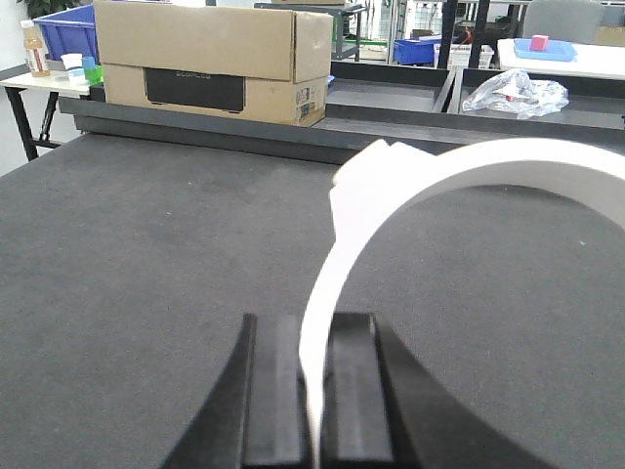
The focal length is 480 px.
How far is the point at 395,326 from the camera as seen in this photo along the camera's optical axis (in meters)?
0.606

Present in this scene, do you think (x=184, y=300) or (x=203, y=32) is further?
(x=203, y=32)

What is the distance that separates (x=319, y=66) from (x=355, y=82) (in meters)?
0.812

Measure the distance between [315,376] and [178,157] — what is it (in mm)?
1011

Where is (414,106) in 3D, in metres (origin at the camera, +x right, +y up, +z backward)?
(0.347, 0.377, -1.626)

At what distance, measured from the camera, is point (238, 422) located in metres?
0.079

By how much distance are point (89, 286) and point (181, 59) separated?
0.564 m

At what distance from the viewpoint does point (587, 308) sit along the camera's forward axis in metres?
0.634

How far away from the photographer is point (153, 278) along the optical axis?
68.7 centimetres

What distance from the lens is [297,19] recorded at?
0.934m

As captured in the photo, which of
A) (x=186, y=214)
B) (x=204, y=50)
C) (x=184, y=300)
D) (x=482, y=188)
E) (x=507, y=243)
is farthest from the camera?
(x=204, y=50)

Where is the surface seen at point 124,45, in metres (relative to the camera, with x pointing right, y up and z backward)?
(-0.406, 0.378, -1.057)

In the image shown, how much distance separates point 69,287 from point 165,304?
0.144 metres

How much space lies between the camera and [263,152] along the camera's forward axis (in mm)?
1059

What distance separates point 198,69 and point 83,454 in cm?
78.4

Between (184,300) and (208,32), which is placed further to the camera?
(208,32)

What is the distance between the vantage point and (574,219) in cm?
82.6

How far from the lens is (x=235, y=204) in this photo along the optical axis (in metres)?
0.871

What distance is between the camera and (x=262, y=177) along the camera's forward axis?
3.169 ft

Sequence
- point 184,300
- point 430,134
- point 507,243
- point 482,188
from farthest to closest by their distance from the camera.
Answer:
point 430,134
point 482,188
point 507,243
point 184,300

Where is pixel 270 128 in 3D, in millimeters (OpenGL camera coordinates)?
(-85, 191, -1016)

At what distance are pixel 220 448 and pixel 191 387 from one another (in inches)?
19.32
